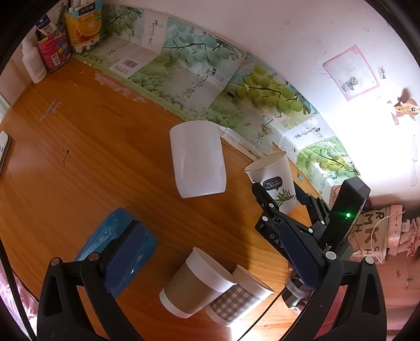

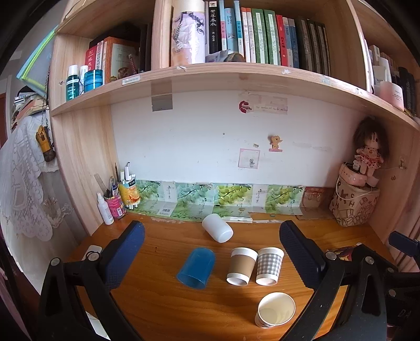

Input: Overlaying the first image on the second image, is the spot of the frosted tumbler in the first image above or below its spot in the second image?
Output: Above.
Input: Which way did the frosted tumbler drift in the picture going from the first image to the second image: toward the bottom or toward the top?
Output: Toward the bottom.
